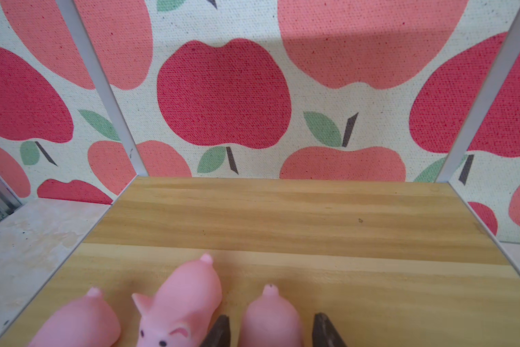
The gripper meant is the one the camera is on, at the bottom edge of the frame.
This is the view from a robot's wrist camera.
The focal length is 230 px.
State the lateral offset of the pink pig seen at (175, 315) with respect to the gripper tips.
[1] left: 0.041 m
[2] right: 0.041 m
1
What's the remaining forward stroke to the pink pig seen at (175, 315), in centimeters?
0.7 cm.
